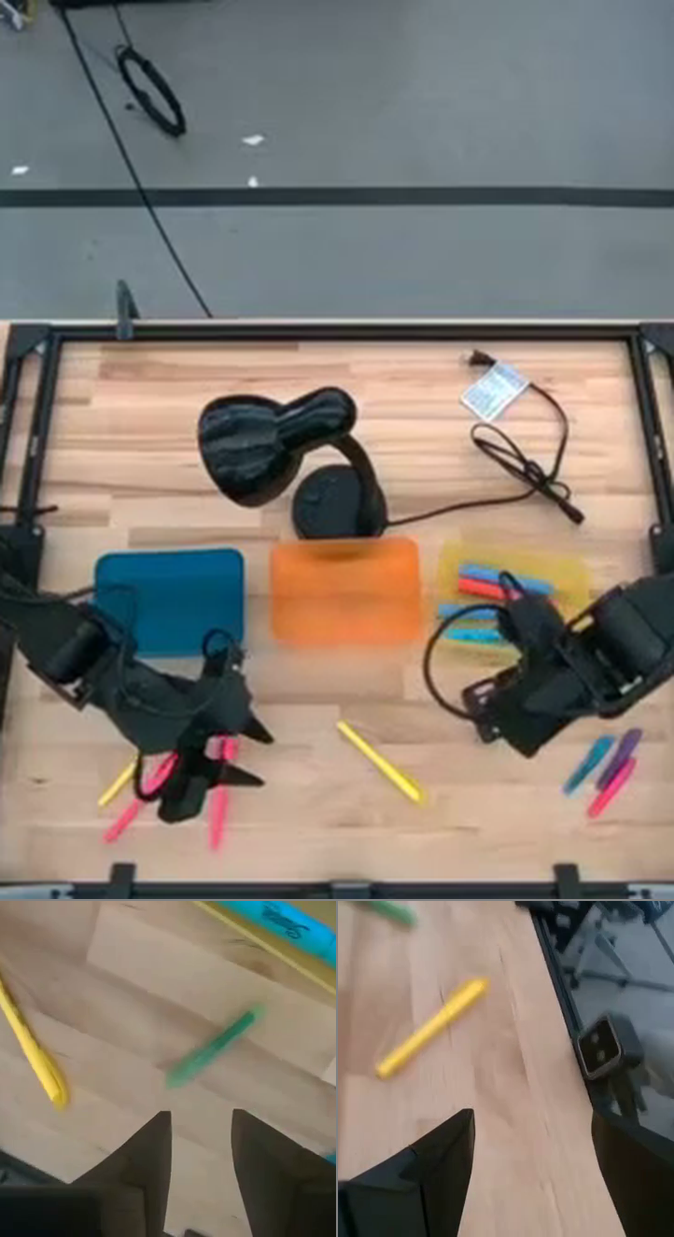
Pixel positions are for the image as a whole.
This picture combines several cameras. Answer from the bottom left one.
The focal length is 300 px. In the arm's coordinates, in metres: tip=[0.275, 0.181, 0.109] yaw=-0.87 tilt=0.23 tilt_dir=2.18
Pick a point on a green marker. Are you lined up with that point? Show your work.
Green marker: at (214, 1047)
Spot straight below the gripper: (227, 1043)
Gap right in the picture ≈ -0.010 m
Gap up in the picture ≈ -0.004 m
Picture right, in the arm's axes = (cos(yaw), sin(yaw)) = (cos(-0.87), sin(-0.87)) = (0.645, -0.764)
Picture up, in the arm's axes = (-sin(yaw), cos(yaw)) = (0.764, 0.645)
Move = gap right · picture right + gap up · picture up = -0.010 · (0.645, -0.764) + (-0.004) · (0.764, 0.645) = (-0.010, 0.005) m
New position = tip + move = (0.275, 0.181) + (-0.010, 0.005) = (0.265, 0.186) m
Distance to move = √((-0.010)² + 0.005²) = 0.011 m
Lined up (within 0.02 m)? 0.011 < 0.02, so yes
